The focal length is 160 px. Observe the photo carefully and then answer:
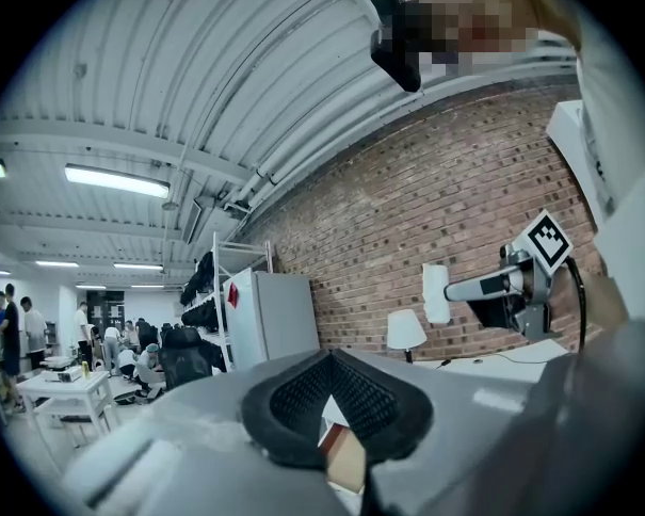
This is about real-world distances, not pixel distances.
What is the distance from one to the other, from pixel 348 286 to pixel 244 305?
0.760 meters

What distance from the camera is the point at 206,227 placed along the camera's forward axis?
90.63 inches

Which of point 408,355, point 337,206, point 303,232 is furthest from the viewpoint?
point 303,232

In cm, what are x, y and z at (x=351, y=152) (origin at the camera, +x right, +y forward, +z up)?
(26.0, 132.3, 96.3)

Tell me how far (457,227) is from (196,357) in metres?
2.318

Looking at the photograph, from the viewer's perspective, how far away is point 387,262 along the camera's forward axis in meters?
1.041

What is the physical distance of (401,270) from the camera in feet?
3.198

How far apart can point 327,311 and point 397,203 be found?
3.268ft

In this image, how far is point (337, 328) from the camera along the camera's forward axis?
122.4 centimetres

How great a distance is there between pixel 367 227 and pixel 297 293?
728mm

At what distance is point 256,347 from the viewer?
0.885 meters

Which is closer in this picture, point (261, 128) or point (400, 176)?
point (400, 176)

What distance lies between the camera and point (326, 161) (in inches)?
59.05

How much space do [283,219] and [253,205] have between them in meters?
0.487

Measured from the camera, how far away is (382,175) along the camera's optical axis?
44.08 inches

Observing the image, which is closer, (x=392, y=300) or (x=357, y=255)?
(x=392, y=300)

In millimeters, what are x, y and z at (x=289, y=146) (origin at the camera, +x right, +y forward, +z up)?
(-295, 1278, 1002)

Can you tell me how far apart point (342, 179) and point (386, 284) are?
3.160ft

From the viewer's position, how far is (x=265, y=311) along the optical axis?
3.194 ft

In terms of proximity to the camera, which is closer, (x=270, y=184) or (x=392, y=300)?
(x=392, y=300)

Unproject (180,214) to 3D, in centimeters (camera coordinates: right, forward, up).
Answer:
(-248.4, 226.3, 78.6)

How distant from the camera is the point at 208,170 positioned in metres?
1.387

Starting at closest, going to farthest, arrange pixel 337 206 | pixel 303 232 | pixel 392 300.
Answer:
pixel 392 300
pixel 337 206
pixel 303 232
